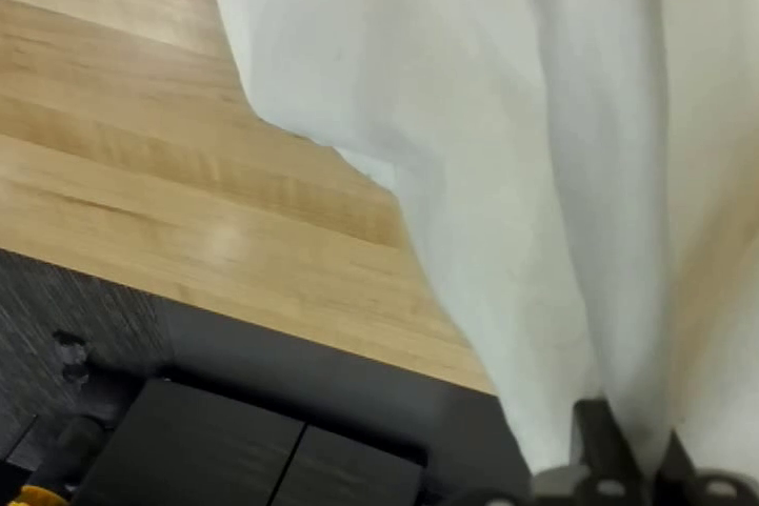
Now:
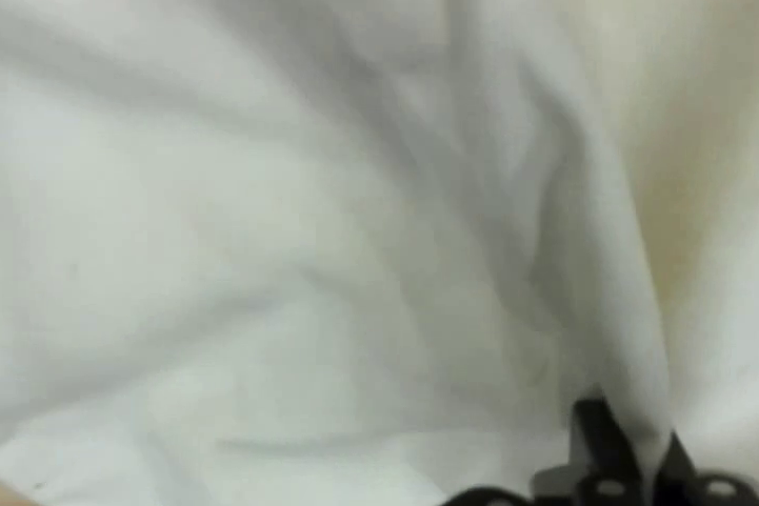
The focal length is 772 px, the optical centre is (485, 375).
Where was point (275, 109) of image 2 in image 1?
out of view
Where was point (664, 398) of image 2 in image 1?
moved
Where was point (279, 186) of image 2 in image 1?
out of view
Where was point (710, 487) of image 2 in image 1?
on the gripper
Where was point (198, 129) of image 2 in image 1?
out of view
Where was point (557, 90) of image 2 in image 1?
out of view
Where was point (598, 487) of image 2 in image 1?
on the gripper
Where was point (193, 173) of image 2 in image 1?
out of view
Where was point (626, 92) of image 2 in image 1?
out of view
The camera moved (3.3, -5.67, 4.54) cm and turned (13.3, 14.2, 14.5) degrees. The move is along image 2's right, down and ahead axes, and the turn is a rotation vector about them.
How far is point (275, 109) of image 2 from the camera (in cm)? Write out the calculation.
Match in image 1: out of view, so can't triangulate
Depth ≈ 18.9 cm
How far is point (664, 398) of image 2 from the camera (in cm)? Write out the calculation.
Match in image 1: it moved, so can't triangulate
Depth ≈ 16.3 cm
